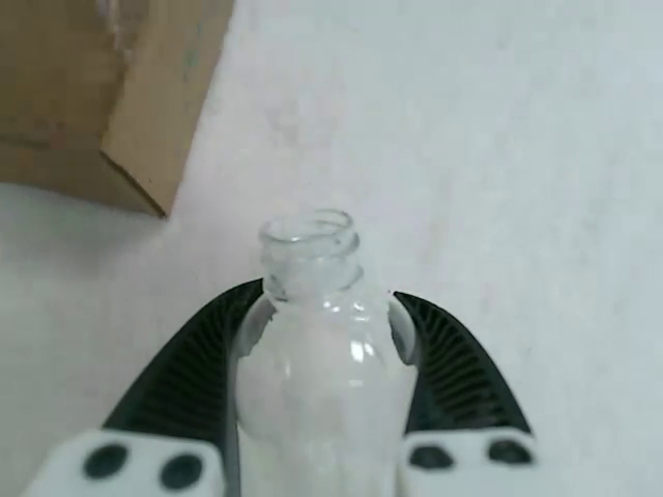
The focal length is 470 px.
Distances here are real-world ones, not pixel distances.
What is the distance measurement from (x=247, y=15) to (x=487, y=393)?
0.688 ft

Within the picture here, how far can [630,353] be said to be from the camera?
7.42 inches

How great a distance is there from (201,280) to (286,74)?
103 millimetres

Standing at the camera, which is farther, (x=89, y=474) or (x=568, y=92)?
(x=568, y=92)

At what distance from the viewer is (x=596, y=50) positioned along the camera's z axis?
0.236 m

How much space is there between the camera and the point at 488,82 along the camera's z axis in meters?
0.224

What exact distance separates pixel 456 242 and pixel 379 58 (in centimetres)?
9.8

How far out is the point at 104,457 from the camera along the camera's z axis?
0.075 m

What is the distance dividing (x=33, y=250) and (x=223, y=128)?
0.301 ft

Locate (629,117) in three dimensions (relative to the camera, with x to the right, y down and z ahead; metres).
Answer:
(0.138, -0.063, 0.225)

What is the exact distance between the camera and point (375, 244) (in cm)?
19.5

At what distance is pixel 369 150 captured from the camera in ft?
0.682

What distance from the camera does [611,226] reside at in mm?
204

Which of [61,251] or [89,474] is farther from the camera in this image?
[61,251]

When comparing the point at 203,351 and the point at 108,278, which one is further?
the point at 108,278

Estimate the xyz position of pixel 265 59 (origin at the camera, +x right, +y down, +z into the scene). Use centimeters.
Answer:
(-3.6, -8.9, 21.9)

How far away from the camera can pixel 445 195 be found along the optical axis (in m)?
0.203
